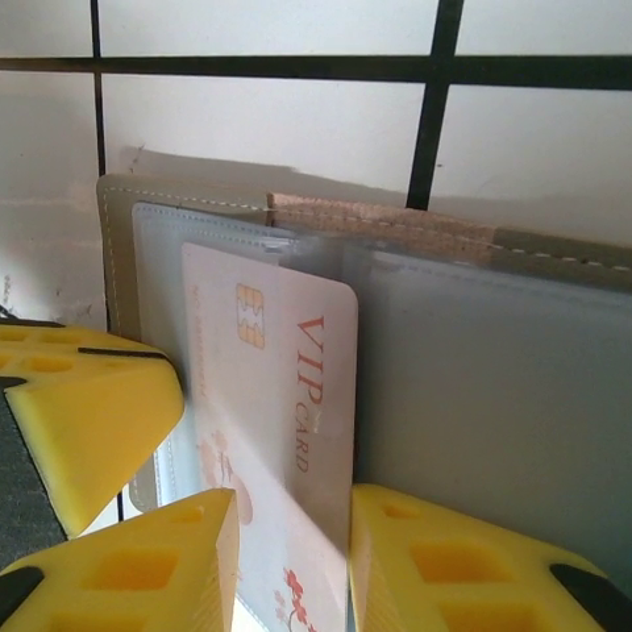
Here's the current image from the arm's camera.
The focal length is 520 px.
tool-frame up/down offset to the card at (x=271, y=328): 2.8 cm up
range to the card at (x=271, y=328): 9.7 cm
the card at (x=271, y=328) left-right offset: 0.4 cm left
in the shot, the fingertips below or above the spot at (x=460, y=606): above
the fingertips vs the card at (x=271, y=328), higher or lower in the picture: lower
